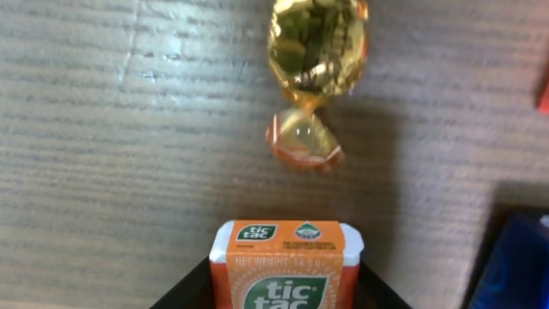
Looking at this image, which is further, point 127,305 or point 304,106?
point 127,305

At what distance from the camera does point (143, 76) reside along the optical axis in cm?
7.6

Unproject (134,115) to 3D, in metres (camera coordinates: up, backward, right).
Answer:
(0.010, -0.078, -0.035)

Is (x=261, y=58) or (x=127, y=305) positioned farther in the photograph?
(x=127, y=305)

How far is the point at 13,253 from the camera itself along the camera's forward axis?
0.304ft

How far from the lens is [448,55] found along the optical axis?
0.233 ft

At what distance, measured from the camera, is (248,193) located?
85 millimetres

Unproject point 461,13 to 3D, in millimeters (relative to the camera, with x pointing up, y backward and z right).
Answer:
(31, -68, 41)

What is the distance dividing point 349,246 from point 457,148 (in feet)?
0.121

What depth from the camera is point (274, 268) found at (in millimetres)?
72

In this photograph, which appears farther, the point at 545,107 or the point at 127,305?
the point at 127,305

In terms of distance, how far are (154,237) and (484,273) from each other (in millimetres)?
97

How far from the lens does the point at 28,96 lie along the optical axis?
0.077 meters

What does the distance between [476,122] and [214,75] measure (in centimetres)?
6.5

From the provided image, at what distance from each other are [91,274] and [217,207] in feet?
0.151

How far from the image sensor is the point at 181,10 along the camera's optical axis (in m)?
0.072

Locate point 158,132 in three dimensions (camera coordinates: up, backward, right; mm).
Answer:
(6, -79, -29)

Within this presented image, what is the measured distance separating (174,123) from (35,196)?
4.6 cm

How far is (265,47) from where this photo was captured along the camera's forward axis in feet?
0.244

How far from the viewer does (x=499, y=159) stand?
3.09 inches

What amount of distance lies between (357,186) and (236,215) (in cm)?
3.4
